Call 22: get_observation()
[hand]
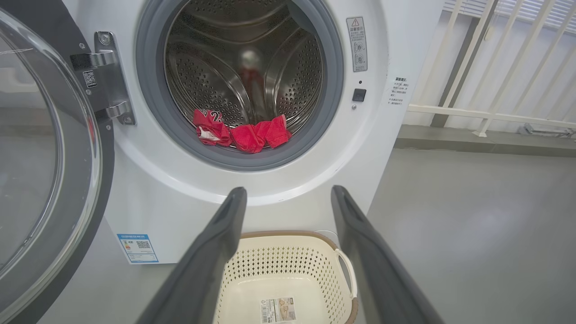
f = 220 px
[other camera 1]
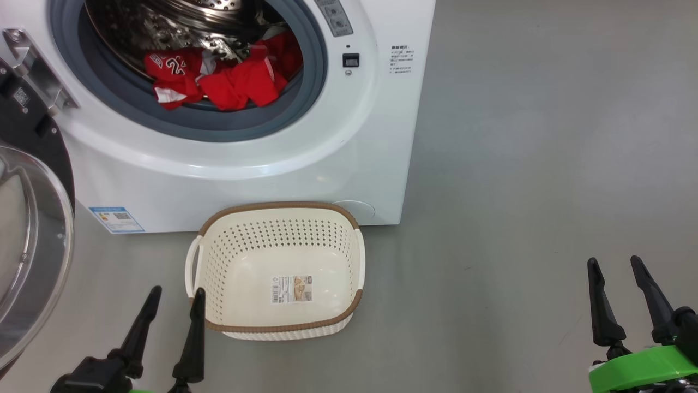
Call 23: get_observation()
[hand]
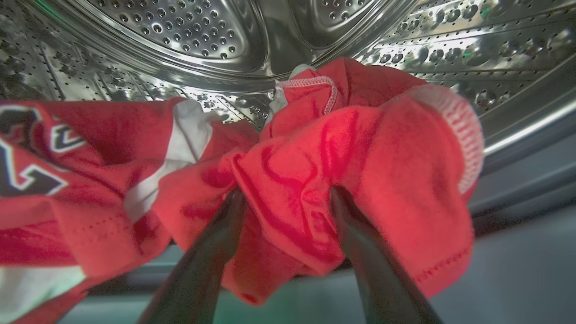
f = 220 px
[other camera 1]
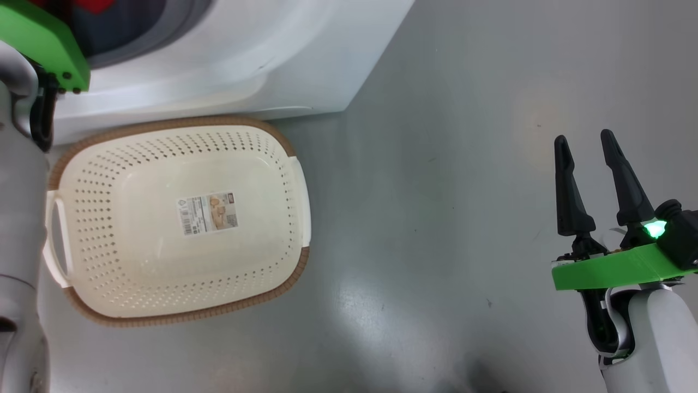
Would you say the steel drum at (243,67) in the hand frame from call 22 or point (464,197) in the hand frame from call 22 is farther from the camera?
point (464,197) in the hand frame from call 22

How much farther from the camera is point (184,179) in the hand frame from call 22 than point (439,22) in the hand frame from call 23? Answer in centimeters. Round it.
19 cm

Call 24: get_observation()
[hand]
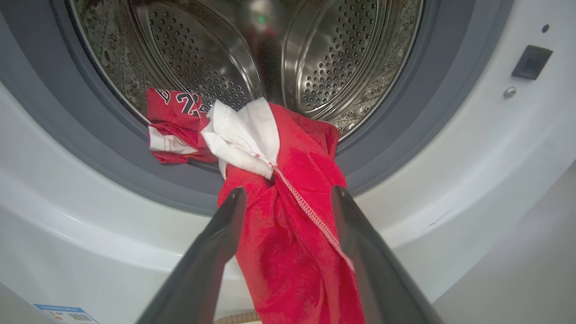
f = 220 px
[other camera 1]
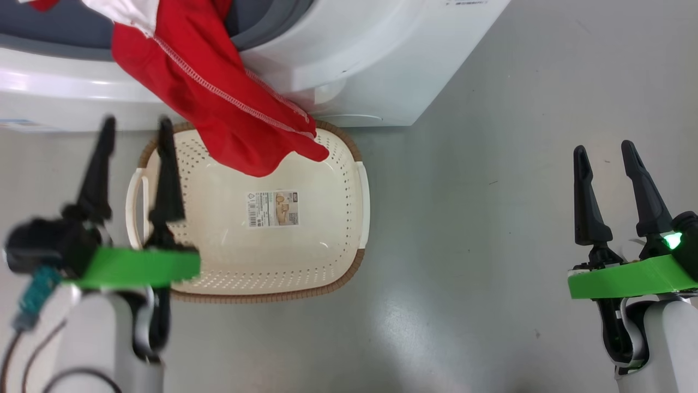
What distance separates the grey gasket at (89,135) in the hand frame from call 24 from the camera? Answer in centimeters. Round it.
around 17 cm

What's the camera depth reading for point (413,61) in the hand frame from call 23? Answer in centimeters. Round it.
around 31 cm

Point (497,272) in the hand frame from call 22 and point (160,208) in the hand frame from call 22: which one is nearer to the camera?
point (160,208) in the hand frame from call 22

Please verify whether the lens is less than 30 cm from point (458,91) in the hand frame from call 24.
yes

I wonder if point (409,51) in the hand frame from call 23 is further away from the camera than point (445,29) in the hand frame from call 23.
yes

